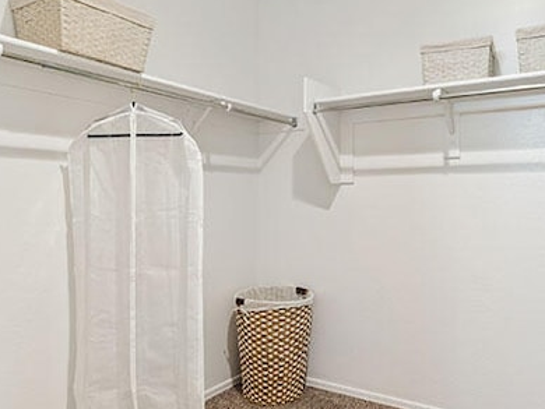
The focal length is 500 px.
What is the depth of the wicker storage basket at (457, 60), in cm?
207.4
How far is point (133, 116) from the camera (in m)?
1.84
